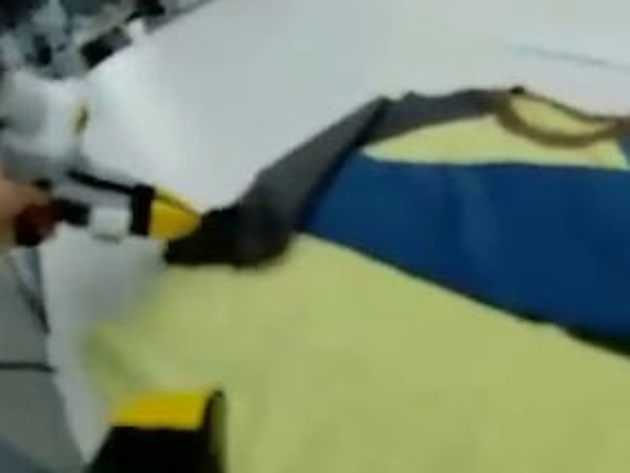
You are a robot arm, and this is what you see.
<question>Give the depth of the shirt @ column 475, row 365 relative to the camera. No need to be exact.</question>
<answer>0.22 m</answer>
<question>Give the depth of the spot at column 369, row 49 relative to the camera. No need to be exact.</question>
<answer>0.61 m</answer>
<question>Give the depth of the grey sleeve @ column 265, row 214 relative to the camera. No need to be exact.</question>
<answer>0.38 m</answer>
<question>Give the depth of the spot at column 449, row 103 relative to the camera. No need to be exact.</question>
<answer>0.41 m</answer>
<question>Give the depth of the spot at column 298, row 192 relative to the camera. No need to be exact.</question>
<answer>0.38 m</answer>
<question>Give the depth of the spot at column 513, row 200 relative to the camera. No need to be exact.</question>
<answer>0.29 m</answer>
